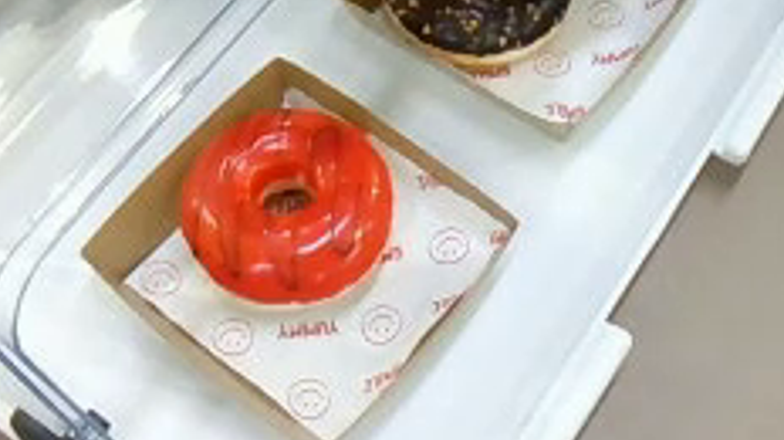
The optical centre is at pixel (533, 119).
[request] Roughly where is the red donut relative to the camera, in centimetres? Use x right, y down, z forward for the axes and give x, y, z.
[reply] -10.5, 3.3, 51.7
